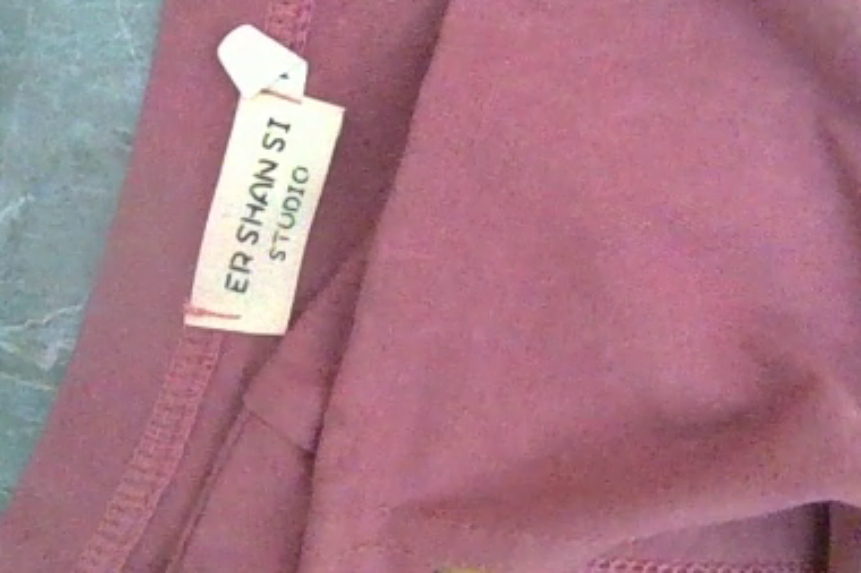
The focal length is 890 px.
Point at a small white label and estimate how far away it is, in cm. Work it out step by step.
Pixel: (279, 150)
Opposite edges: (232, 329), (293, 101)
Apparent size = sqrt((293 - 232)^2 + (329 - 101)^2) = 236 px
Real size: about 3.9 cm
Depth = focal length * real size / apparent size = 890 * 3.9 / 236 = 14.7 cm
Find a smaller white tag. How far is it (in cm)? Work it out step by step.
Pixel: (259, 64)
Opposite edges: (222, 44), (302, 96)
Apparent size = sqrt((302 - 222)^2 + (96 - 44)^2) = 95 px
Real size: about 1.5 cm
Depth = focal length * real size / apparent size = 890 * 1.5 / 95 = 14.1 cm
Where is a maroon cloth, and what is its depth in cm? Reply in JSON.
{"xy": [728, 315], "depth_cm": 15.3}
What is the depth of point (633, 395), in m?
0.149
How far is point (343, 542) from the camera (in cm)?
15.0
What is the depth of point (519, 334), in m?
0.149
